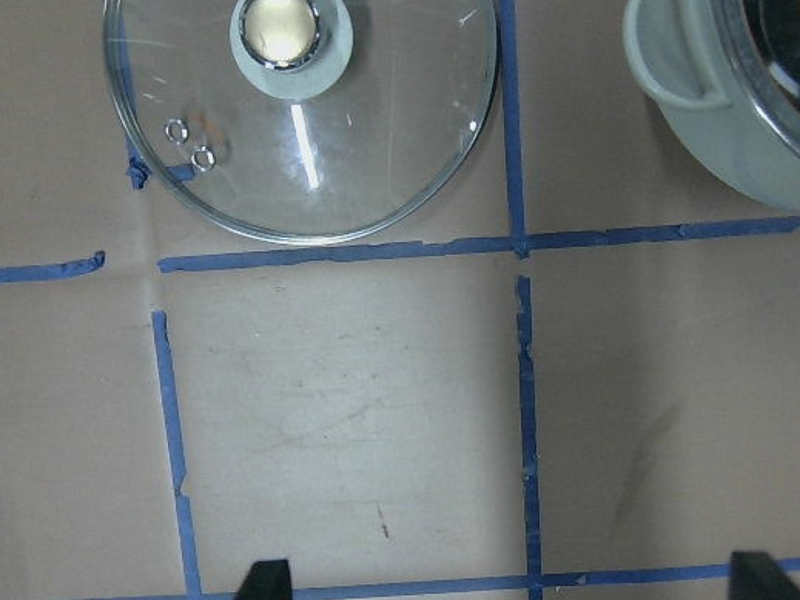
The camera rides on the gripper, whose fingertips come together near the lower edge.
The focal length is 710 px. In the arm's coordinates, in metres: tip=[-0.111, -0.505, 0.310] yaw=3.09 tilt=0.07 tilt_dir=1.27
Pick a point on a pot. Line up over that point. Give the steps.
Pot: pixel (725, 48)
Going straight down, the gripper lands at: (476, 324)
Error right in the picture ≈ 0.106 m
Error up in the picture ≈ 0.146 m
Picture right, in the arm's axes = (cos(yaw), sin(yaw)) = (cos(3.09), sin(3.09)) = (-0.999, 0.052)
Picture up, in the arm's axes = (-sin(yaw), cos(yaw)) = (-0.052, -0.999)
Move = error right · picture right + error up · picture up = 0.106 · (-0.999, 0.052) + 0.146 · (-0.052, -0.999) = (-0.113, -0.140) m
Target = tip + move = (-0.111, -0.505) + (-0.113, -0.140) = (-0.224, -0.645) m
Length of the move = √((-0.113)² + (-0.140)²) = 0.180 m
Lined up before moving (within 0.02 m)? 0.180 ≥ 0.02, so no
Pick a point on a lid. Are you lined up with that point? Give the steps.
Lid: pixel (302, 87)
Going straight down, the gripper lands at: (476, 324)
Error right in the picture ≈ -0.103 m
Error up in the picture ≈ 0.148 m
Picture right, in the arm's axes = (cos(yaw), sin(yaw)) = (cos(3.09), sin(3.09)) = (-0.999, 0.052)
Picture up, in the arm's axes = (-sin(yaw), cos(yaw)) = (-0.052, -0.999)
Move = error right · picture right + error up · picture up = -0.103 · (-0.999, 0.052) + 0.148 · (-0.052, -0.999) = (0.095, -0.153) m
Target = tip + move = (-0.111, -0.505) + (0.095, -0.153) = (-0.016, -0.658) m
Length of the move = √(0.095² + (-0.153)²) = 0.180 m
Lined up (within 0.02 m)? 0.180 ≥ 0.02, so no
